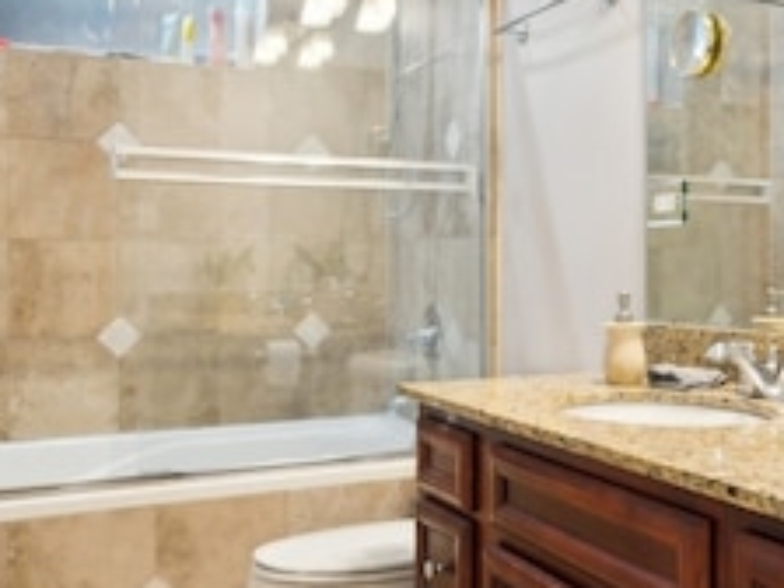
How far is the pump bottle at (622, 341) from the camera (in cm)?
202.1
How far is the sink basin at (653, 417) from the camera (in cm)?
179.6
